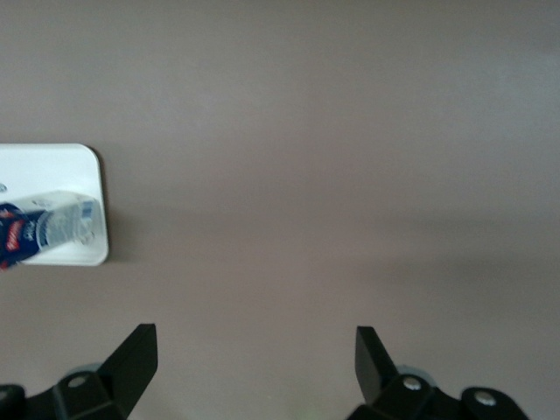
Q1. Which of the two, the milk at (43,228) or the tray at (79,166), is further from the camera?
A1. The tray is more distant.

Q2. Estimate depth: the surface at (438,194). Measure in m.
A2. Around 0.551 m.

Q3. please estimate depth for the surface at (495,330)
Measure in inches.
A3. Roughly 23.2 in from the viewpoint.

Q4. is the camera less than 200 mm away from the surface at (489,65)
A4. Nope.

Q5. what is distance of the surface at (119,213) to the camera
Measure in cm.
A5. About 60.5 cm.

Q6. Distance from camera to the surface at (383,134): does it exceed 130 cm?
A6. Nope.

